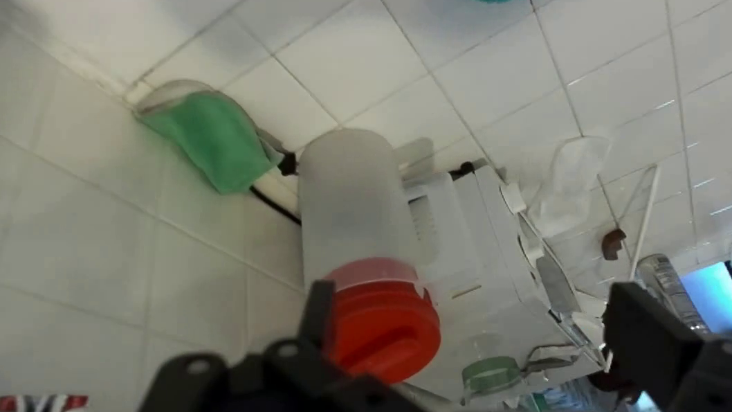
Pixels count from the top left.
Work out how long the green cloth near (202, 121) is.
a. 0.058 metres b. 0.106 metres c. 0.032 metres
b
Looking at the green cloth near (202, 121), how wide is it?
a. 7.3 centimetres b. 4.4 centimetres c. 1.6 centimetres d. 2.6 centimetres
a
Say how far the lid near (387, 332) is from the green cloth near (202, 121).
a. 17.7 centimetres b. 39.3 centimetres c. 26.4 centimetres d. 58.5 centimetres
c
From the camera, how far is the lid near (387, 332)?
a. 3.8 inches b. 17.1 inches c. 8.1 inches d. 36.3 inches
b
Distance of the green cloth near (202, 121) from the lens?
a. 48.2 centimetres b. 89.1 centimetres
a
